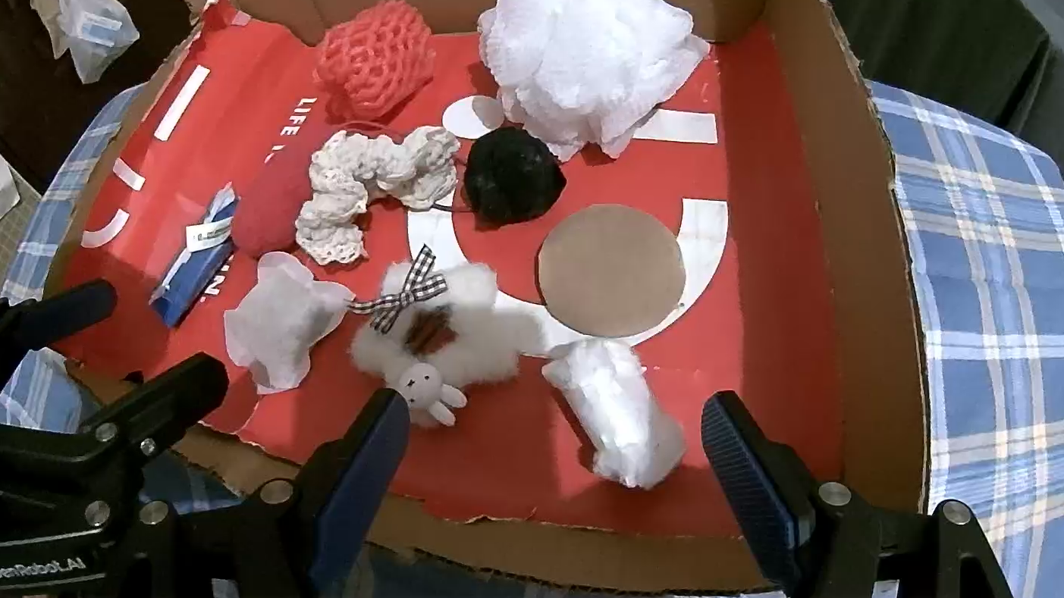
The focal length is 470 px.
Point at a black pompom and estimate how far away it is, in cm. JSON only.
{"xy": [513, 173], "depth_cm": 17.0}
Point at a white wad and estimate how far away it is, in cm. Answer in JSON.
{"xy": [621, 413], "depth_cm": 13.6}
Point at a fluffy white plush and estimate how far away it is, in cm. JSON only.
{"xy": [443, 343], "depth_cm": 15.9}
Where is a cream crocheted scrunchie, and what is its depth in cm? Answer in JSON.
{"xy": [340, 167], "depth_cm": 15.9}
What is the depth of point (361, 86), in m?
0.195
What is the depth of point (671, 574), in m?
0.100
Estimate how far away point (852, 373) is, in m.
0.113
